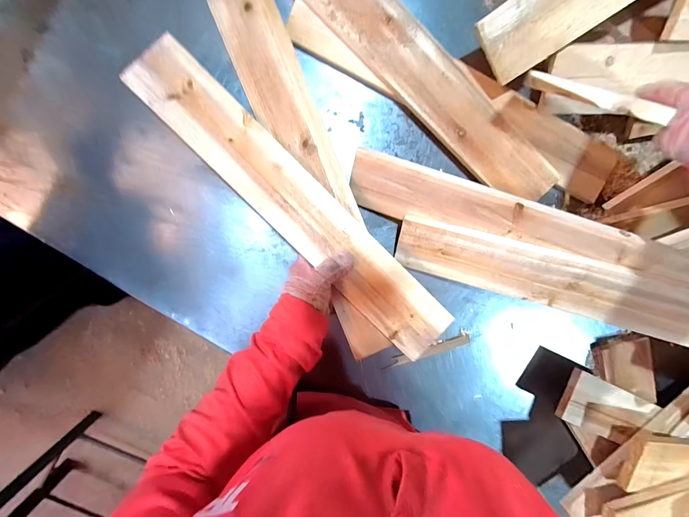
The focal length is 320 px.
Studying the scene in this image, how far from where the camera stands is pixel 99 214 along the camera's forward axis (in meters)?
0.443

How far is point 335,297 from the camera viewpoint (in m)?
0.409

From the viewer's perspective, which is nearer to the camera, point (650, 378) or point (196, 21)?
point (196, 21)

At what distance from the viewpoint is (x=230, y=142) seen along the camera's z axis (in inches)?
15.08

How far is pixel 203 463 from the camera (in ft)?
0.992

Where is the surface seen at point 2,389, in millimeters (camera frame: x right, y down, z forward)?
(-1191, 455, 1112)

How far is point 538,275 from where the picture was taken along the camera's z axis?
402mm

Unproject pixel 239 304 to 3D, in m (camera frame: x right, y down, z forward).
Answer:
(-0.158, 0.070, 0.483)

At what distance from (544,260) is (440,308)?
0.137m

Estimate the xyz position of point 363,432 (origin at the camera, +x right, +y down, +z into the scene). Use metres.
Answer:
(0.014, 0.123, 0.226)

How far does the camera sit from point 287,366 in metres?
0.354

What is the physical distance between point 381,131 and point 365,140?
0.026 metres

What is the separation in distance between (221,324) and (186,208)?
0.179 m

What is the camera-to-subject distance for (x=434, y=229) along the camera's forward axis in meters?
0.416

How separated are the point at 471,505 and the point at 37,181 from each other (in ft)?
1.916

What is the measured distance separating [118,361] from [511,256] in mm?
1373

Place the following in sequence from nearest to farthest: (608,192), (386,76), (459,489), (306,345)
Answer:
1. (459,489)
2. (306,345)
3. (386,76)
4. (608,192)

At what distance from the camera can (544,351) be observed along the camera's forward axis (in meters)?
0.533

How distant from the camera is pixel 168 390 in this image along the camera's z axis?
1.211 metres

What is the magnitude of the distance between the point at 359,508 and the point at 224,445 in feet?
0.602

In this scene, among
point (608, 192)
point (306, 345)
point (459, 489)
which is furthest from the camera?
point (608, 192)

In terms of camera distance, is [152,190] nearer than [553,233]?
No

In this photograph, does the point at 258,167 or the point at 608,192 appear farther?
the point at 608,192
